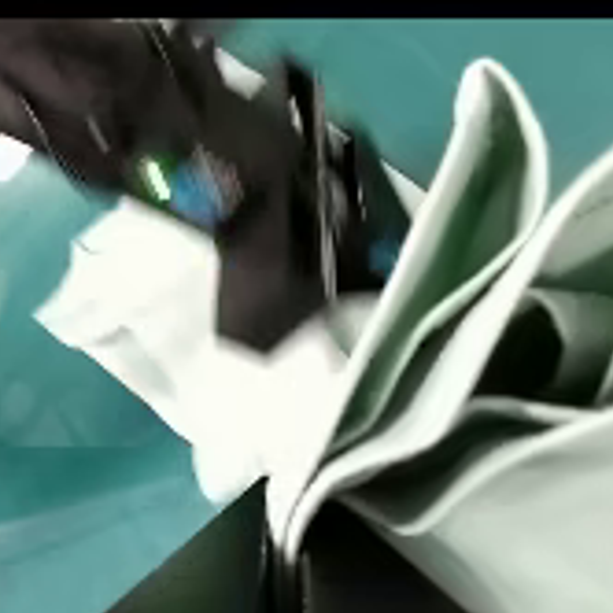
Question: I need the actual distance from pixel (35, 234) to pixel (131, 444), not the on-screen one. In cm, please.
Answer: 17.1 centimeters

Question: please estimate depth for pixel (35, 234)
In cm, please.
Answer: 58.0 centimeters

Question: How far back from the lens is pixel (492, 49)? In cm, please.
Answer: 46.6 centimeters

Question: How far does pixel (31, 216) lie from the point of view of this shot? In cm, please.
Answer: 58.5 centimeters

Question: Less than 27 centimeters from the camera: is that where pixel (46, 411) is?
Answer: no

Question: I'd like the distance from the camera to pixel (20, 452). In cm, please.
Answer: 55.2 centimeters

